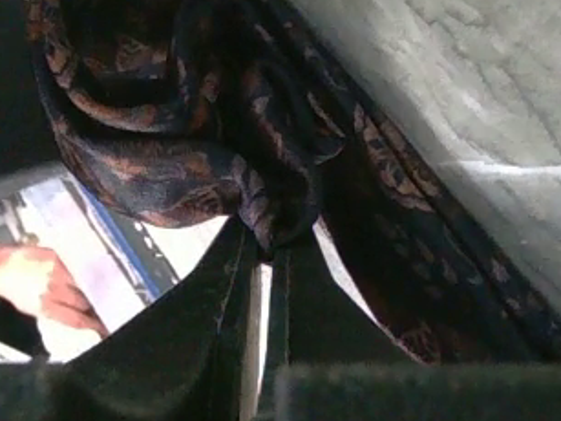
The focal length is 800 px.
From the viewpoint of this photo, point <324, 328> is 0.091 metres away.
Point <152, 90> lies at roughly 0.127 metres from the camera.
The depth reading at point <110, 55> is 0.128 metres.
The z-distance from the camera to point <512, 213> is 0.115 metres.
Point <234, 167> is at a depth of 0.127 metres.
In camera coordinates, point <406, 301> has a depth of 0.135 metres.
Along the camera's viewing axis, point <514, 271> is 0.122 metres out.
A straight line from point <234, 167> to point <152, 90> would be 0.018 metres long.
